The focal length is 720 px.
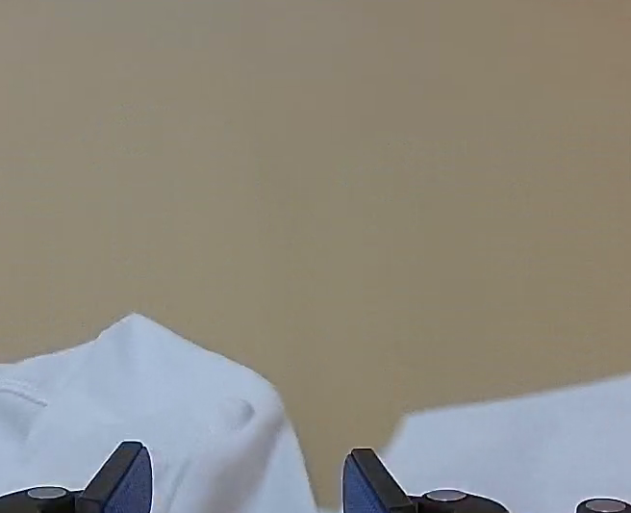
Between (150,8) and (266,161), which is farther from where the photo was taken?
(150,8)

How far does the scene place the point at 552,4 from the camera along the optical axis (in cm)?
58.9

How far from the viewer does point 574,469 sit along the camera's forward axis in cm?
22.4

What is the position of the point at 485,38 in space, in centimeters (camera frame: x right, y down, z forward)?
(13.4, -17.0, 54.0)

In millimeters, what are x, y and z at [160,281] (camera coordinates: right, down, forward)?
(-76, 12, 349)

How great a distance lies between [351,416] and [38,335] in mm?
158

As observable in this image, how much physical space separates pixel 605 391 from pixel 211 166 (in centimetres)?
26.6

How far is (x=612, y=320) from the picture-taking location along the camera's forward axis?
0.292m

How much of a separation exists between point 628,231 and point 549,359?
0.100 m

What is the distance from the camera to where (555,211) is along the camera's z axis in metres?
0.358

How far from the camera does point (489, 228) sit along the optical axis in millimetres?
352

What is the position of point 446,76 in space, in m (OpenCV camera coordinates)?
(0.092, -0.125, 0.489)

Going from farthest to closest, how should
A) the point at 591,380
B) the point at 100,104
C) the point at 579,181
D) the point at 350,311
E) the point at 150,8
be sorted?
the point at 150,8 → the point at 100,104 → the point at 579,181 → the point at 350,311 → the point at 591,380

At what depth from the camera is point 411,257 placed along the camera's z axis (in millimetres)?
342

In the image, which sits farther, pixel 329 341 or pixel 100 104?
pixel 100 104

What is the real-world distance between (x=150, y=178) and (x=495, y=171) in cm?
20.2

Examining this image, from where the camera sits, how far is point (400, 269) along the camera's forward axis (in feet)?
1.101

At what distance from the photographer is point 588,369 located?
273 millimetres

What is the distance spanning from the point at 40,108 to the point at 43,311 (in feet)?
0.851

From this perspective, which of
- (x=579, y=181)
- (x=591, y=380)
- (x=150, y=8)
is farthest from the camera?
(x=150, y=8)

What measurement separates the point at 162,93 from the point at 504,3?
0.309 metres

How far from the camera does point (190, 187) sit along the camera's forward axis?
1.361 ft

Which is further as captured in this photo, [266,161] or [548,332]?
[266,161]
